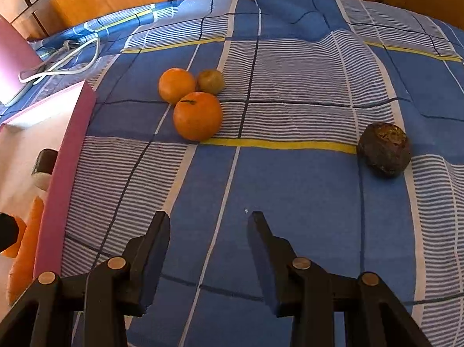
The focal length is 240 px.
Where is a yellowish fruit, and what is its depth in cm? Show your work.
Location: (210, 81)
Opposite edges: (197, 84), (224, 79)
Apparent size = sqrt((224 - 197)^2 + (84 - 79)^2) = 27 px
Actual size: about 2.5 cm
Distance from the camera = focal length * actual size / apparent size = 240 * 2.5 / 27 = 22.2 cm
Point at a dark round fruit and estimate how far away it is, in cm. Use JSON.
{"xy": [383, 146], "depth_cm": 12.7}
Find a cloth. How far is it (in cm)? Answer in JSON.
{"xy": [312, 68], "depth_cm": 21.3}
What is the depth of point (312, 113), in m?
0.183
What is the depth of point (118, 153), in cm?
20.9
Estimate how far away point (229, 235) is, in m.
0.143
